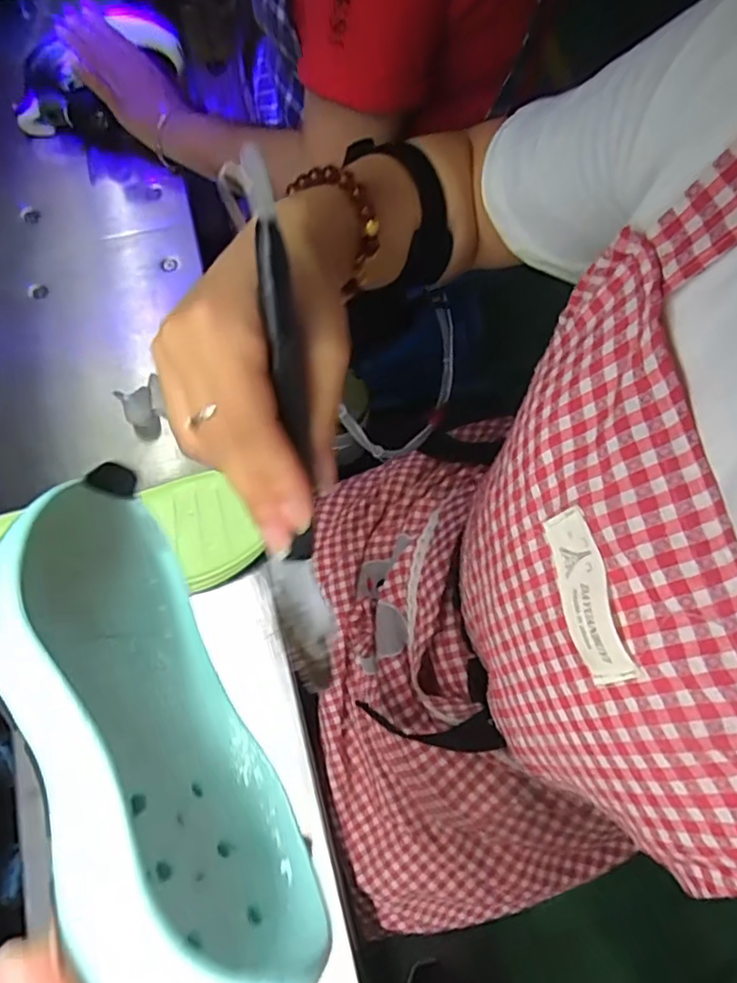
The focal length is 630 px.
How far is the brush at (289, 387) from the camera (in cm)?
22.9
